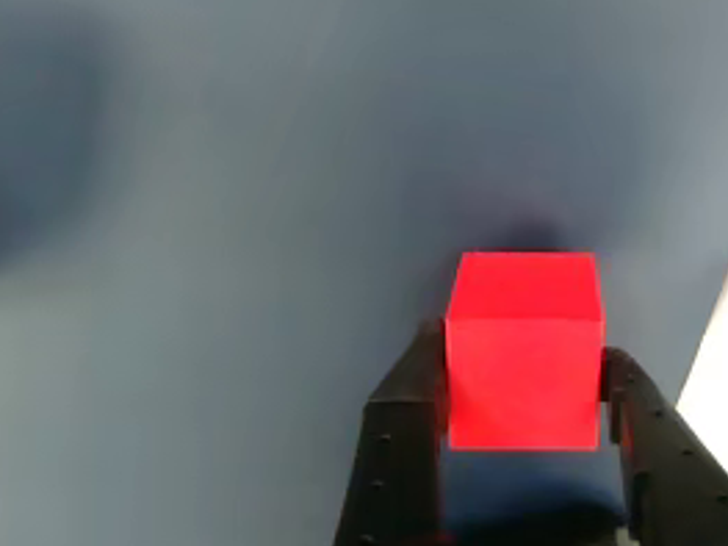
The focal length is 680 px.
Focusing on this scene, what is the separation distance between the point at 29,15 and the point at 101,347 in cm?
8.3

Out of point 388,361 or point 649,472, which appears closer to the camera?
point 649,472

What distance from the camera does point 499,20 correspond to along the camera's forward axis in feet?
0.51

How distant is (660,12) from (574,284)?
0.07 meters

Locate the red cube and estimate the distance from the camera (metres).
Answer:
[527, 347], 0.135 metres

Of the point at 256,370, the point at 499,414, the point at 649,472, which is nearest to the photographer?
the point at 649,472

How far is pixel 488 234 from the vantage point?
0.17 m

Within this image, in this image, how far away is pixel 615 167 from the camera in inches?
6.34

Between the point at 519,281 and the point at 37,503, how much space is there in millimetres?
151

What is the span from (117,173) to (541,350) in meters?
0.11

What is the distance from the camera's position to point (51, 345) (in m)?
0.20

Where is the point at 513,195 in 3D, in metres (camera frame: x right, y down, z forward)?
(0.037, -0.019, 0.169)

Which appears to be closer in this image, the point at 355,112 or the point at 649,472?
the point at 649,472

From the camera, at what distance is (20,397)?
212mm

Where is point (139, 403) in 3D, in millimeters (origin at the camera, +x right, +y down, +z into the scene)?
(-55, 33, 206)

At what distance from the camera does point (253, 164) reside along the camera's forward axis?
17.9cm

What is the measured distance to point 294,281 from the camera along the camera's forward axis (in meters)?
0.19

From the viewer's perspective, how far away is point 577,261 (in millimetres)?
151
